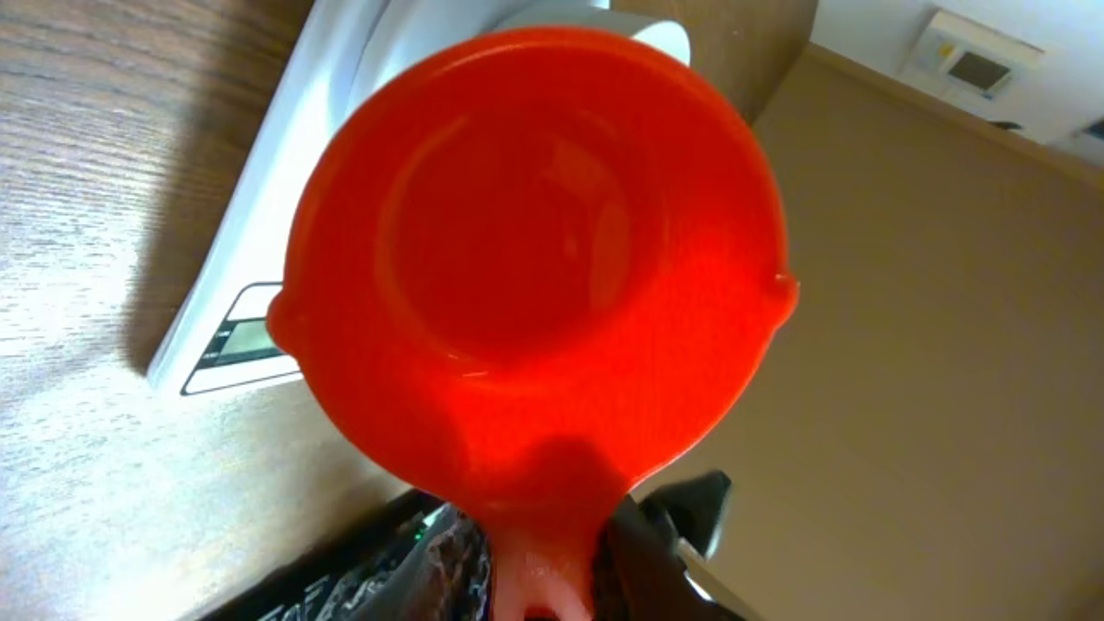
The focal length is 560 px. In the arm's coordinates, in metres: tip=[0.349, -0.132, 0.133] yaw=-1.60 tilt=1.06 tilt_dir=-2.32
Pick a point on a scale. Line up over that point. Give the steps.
Scale: pixel (366, 37)
Spot straight below the gripper: (71, 128)
Error right in the image: about 0.071 m
Error up in the image: about -0.002 m
Image right, in the arm's axes = (cos(yaw), sin(yaw)) = (cos(-1.60), sin(-1.60)) = (-0.029, -1.000)
Image up, in the arm's axes = (-sin(yaw), cos(yaw)) = (1.000, -0.029)
Move = error right * image right + error up * image up = 0.071 * (-0.029, -1.000) + (-0.002) * (1.000, -0.029) = (-0.004, -0.071) m
Target = tip + move = (0.349, -0.132) + (-0.004, -0.071) = (0.345, -0.203) m
Distance to move = sqrt((-0.004)^2 + (-0.071)^2) = 0.071 m
Already lined up (within 0.02 m)? 0.071 >= 0.02, so no
